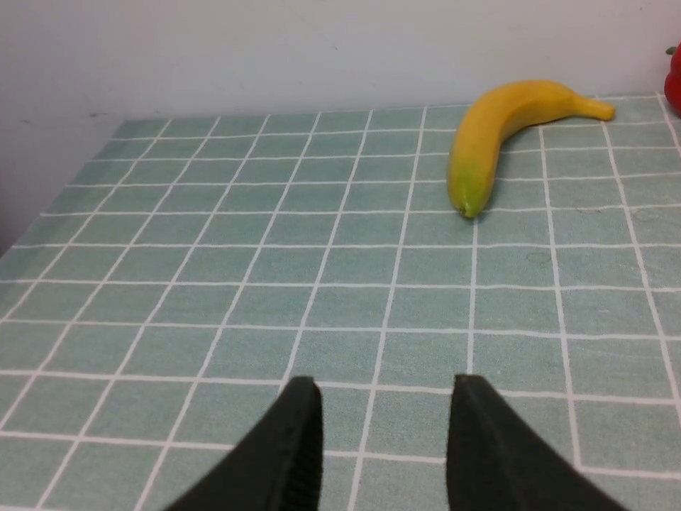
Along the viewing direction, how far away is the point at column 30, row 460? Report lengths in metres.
0.308m
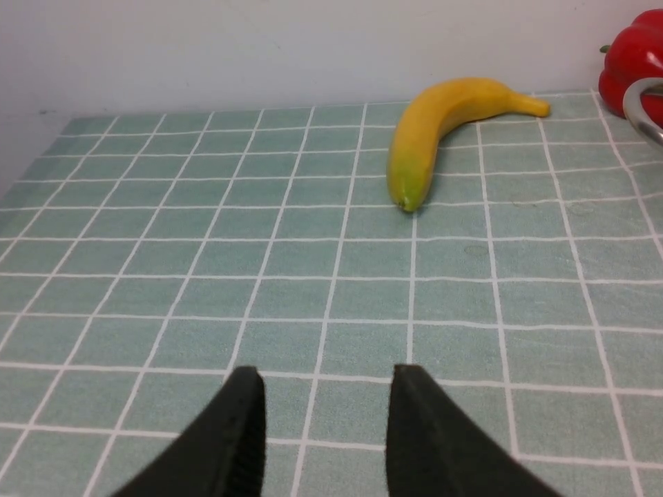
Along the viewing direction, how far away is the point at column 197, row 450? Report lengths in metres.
0.083m
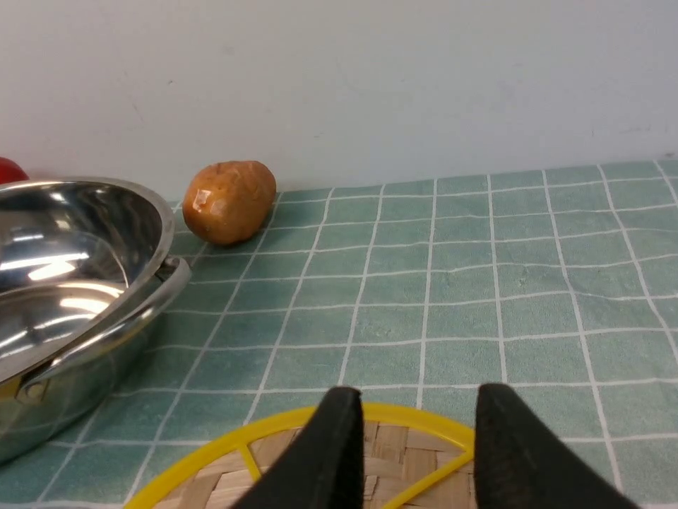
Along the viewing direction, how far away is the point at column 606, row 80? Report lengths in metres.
0.498m
